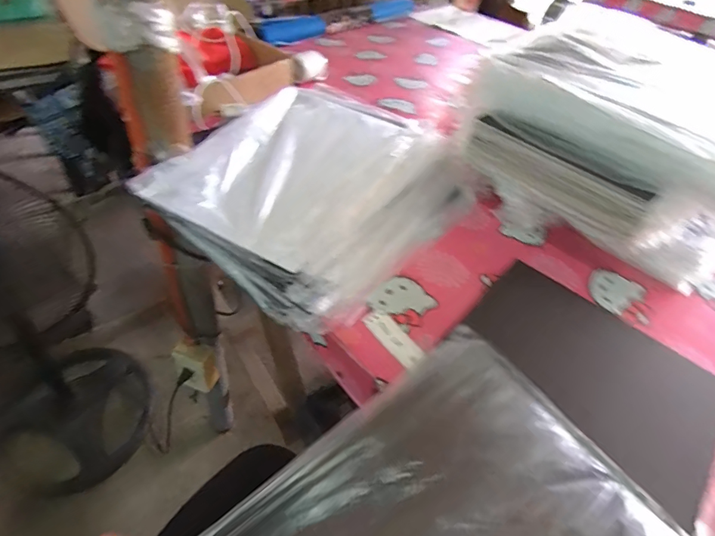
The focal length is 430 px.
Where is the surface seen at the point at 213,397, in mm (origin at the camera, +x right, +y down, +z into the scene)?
(-370, 326, 1111)

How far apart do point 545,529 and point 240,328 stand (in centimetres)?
92.0

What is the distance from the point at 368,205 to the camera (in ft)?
1.861

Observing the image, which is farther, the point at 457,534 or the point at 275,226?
the point at 275,226

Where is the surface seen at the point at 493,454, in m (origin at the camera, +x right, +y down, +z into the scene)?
(0.119, 0.163, 0.406)

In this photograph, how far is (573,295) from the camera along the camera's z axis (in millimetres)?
550

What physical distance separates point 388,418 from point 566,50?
628mm

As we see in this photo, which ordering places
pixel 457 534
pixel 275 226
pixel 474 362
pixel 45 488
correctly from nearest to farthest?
pixel 457 534, pixel 474 362, pixel 275 226, pixel 45 488

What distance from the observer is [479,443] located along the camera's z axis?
411 millimetres

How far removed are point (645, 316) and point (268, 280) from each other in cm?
47.1

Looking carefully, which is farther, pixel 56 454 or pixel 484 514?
pixel 56 454

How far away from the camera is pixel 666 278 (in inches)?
23.29

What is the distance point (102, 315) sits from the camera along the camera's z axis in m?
1.372

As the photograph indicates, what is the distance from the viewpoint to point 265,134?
0.666 metres

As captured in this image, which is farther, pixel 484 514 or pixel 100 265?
pixel 100 265

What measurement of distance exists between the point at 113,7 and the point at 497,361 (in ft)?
1.911

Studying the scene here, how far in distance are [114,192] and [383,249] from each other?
98.0 cm

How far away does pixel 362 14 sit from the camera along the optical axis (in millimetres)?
1240

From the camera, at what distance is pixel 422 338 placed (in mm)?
520

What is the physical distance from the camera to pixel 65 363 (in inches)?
51.44

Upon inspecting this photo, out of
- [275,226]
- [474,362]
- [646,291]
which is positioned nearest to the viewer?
[474,362]

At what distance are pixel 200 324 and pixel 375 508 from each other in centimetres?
62.9

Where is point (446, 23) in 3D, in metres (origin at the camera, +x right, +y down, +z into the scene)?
(0.292, -0.810, 1.384)
